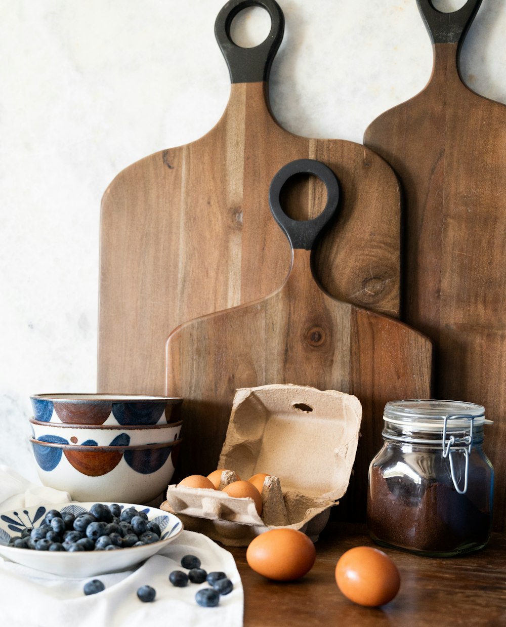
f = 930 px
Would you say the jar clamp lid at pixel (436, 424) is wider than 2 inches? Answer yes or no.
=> Yes.
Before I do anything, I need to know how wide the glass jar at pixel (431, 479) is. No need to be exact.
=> ~4 inches.
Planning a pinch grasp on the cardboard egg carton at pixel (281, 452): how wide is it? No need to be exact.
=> ~6 inches.
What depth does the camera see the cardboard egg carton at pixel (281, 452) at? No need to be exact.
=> ~37 inches.
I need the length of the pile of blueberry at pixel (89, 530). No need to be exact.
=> ~5 inches.
